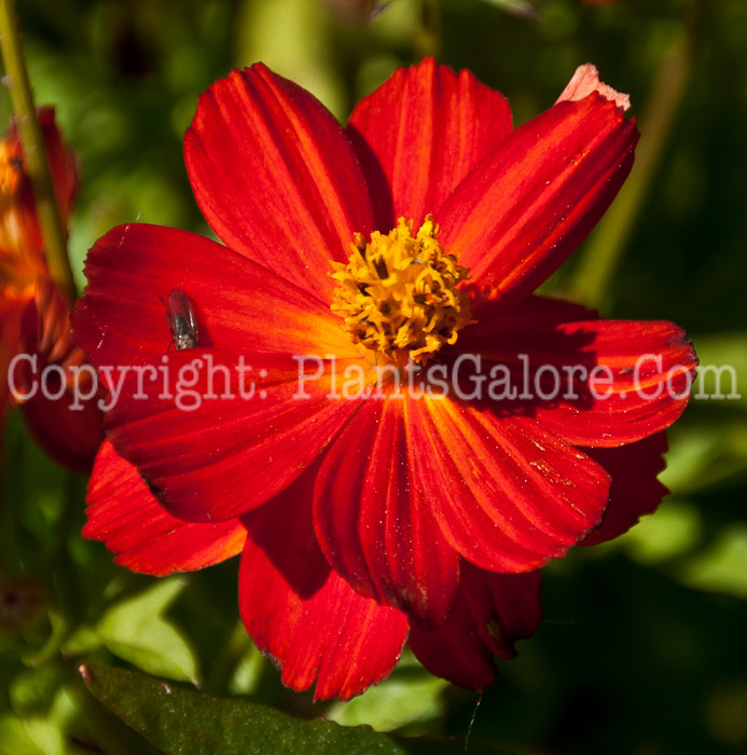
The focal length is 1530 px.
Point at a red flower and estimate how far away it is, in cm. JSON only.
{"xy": [372, 311], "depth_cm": 12.5}
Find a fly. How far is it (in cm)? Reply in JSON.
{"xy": [181, 319], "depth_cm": 12.2}
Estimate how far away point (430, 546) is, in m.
0.117
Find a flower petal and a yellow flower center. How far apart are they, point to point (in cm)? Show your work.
Flower petal: at (211, 292), depth ~ 12.4 cm
Yellow flower center: at (401, 293), depth ~ 12.7 cm
Offset in the image plane ~ 1.5 cm
Depth offset = 12.7 - 12.4 = 0.3 cm
Straight-line distance = sqrt(offset in the image plane**2 + depth offset**2) = sqrt(1.5**2 + 0.3**2) = 1.5 cm
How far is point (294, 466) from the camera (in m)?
0.119
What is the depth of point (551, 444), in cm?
12.2
